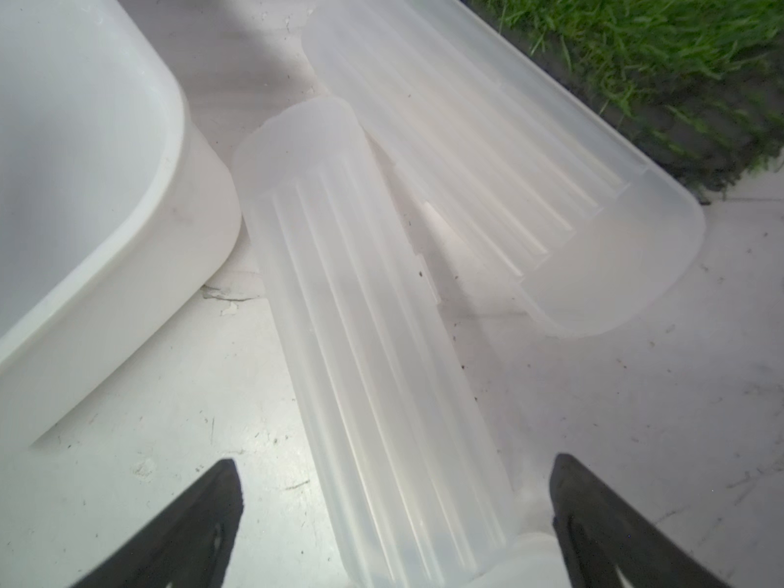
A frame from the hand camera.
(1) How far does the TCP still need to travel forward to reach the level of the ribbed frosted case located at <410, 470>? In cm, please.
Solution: 3.9 centimetres
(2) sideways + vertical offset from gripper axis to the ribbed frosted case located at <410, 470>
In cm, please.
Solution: 0.9 centimetres right; 5.1 centimetres down
